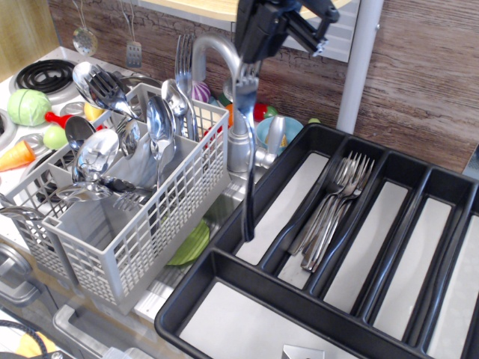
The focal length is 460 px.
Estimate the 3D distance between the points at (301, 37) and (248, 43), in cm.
5.4
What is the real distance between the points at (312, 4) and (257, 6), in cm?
4.8
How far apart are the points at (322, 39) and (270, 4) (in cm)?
4.6
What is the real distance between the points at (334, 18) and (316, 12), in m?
0.01
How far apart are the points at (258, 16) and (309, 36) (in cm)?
5.0
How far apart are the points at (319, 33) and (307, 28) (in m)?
0.01
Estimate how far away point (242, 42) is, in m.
0.33
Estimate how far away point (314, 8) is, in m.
0.28
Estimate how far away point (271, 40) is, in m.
0.30
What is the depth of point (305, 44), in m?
0.29
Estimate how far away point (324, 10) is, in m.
0.28
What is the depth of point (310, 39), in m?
0.29
